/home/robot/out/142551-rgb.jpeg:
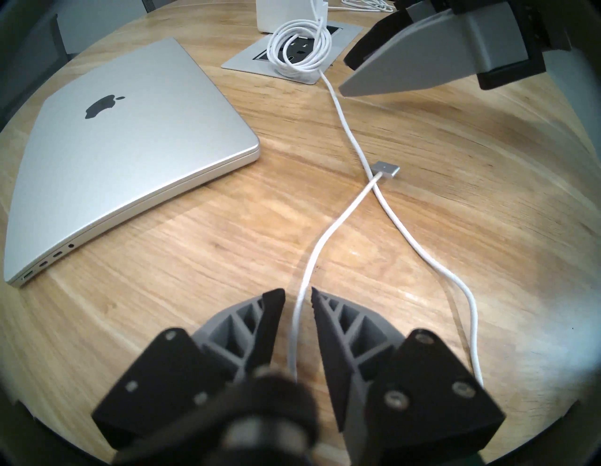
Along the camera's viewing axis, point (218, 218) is 5.8 in out.
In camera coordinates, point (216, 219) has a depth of 5.8 in.
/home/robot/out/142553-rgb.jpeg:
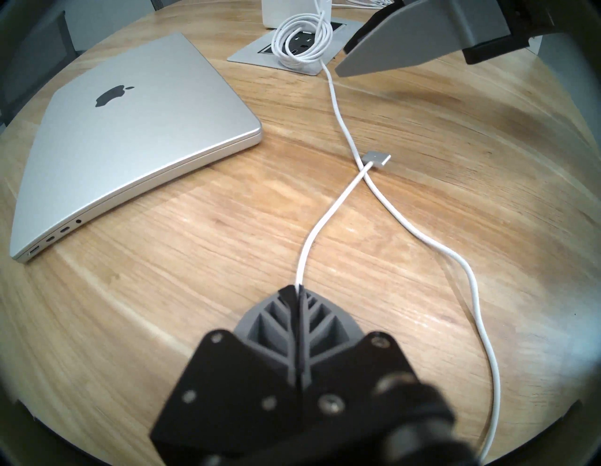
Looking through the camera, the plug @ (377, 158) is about 6.4 in away.
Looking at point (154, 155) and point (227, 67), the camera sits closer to point (154, 155).
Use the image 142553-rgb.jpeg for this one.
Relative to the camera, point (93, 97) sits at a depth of 7.9 in.
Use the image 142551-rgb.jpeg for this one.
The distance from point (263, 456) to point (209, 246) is 4.5 in.
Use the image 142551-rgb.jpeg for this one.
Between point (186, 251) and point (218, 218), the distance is 1.1 in.
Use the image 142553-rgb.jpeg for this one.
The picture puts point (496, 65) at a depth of 11.8 in.
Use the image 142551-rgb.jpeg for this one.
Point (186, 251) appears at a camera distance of 5.3 in.
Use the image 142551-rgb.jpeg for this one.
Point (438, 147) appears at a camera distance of 7.4 in.
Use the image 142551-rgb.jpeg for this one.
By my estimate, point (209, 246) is 5.4 in from the camera.
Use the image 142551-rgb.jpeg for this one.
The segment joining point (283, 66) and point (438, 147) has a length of 6.7 in.
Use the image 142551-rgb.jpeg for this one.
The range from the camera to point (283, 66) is 8.6 in.
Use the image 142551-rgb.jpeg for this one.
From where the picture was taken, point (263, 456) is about 1.5 in away.
